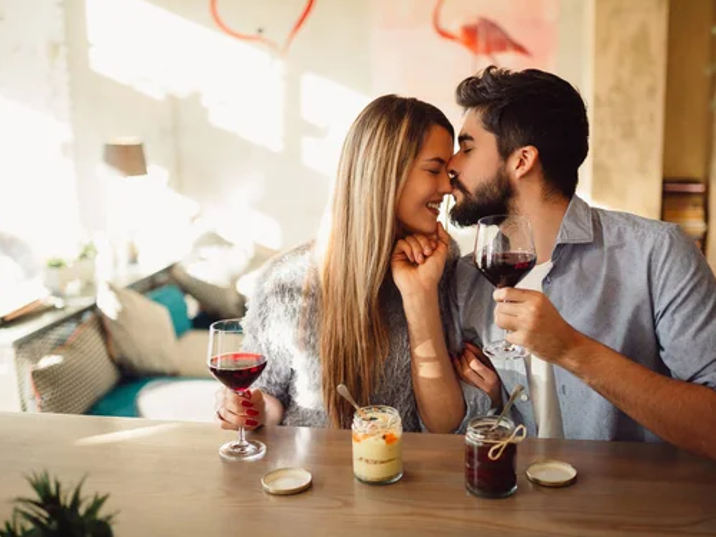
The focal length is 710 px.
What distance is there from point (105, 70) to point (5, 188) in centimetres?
108

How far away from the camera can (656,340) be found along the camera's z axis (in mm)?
1595

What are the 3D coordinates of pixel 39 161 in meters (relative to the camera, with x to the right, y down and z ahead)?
(-2.19, -0.74, 4.97)

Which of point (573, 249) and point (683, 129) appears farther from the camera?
point (683, 129)

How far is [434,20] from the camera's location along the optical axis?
4.60 m

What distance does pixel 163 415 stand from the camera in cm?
324

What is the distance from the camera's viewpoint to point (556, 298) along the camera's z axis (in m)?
1.69

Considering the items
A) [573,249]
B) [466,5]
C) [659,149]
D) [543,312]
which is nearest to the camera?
[543,312]

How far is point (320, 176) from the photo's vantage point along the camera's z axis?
504cm

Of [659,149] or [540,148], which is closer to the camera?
[540,148]

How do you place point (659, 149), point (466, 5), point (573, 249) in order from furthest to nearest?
point (466, 5) → point (659, 149) → point (573, 249)

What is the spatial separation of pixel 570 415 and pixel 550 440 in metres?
0.41

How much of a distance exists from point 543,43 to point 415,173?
3129 millimetres

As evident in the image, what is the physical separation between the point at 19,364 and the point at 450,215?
2128 millimetres

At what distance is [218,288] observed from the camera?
440cm

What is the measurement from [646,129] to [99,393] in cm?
311

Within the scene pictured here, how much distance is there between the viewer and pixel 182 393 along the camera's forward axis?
3413mm

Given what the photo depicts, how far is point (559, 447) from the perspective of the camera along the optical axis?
1.28 meters

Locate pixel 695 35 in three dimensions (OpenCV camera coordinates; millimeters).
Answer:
(1928, -1335, 3979)

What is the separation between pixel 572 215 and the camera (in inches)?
66.1

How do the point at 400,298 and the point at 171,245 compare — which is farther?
the point at 171,245

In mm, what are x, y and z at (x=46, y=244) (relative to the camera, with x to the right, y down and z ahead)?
(-2172, -171, 5047)

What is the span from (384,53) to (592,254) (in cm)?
340
